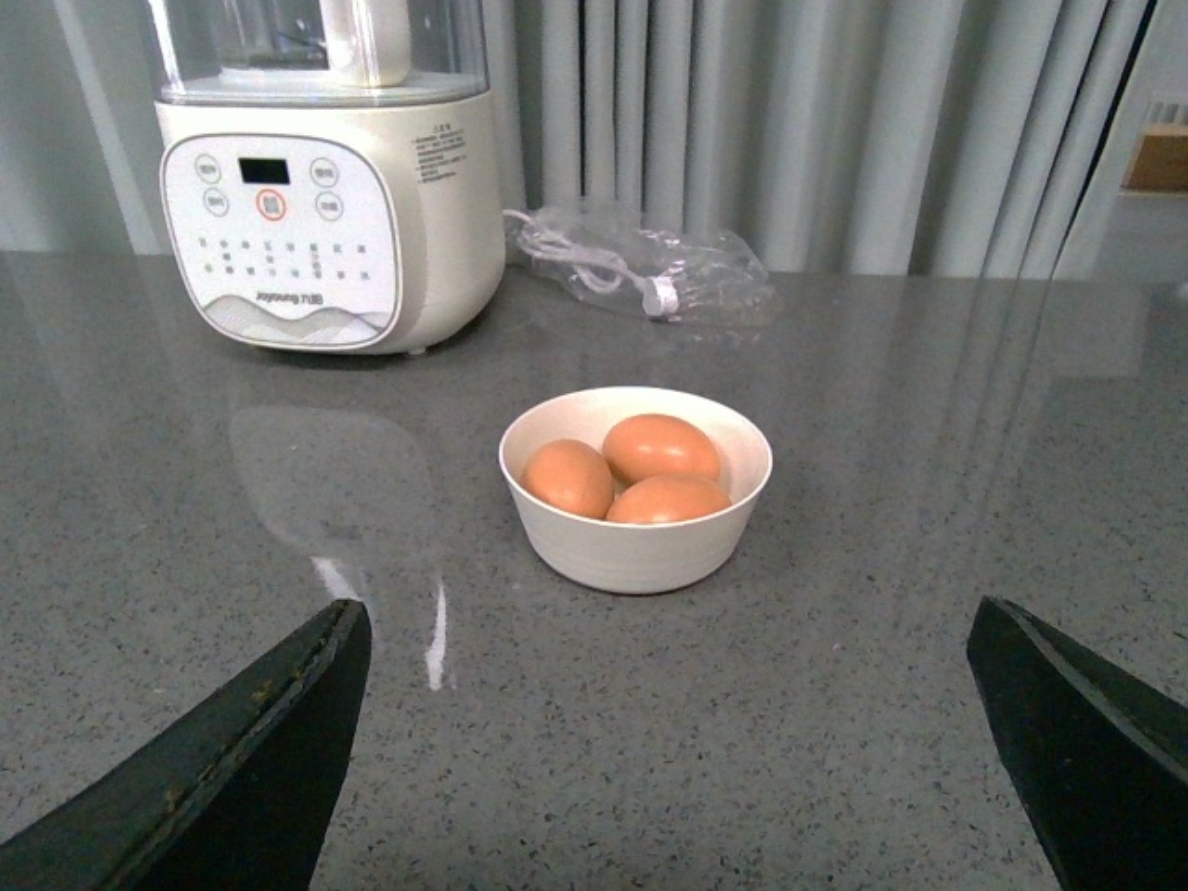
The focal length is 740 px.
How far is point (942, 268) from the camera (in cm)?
71.8
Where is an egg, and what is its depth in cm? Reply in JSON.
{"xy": [665, 496], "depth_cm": 29.7}
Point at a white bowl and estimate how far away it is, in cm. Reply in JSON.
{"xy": [604, 555], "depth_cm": 29.1}
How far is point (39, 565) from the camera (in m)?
0.327
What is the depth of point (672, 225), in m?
0.704
